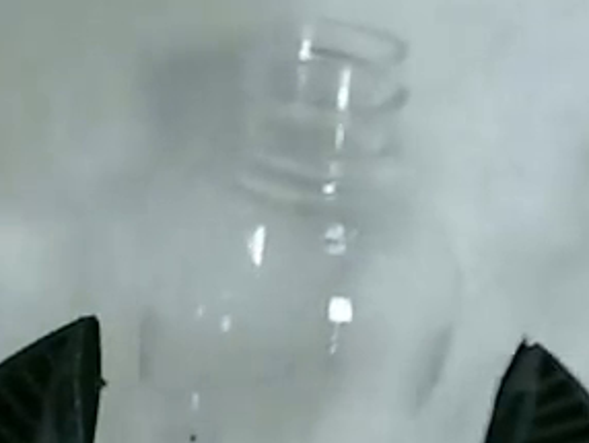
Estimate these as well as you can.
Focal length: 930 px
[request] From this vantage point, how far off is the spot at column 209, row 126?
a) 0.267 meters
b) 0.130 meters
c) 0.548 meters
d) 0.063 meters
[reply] b)
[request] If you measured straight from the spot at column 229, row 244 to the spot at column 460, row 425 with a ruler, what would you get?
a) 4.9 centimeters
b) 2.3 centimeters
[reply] a)
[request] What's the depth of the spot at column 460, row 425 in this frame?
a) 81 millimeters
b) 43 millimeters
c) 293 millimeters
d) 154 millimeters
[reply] d)
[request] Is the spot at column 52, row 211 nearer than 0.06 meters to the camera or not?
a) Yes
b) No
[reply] b)
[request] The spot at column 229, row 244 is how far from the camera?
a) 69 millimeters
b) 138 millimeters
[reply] b)
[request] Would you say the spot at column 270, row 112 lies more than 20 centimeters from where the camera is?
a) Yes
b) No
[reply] b)
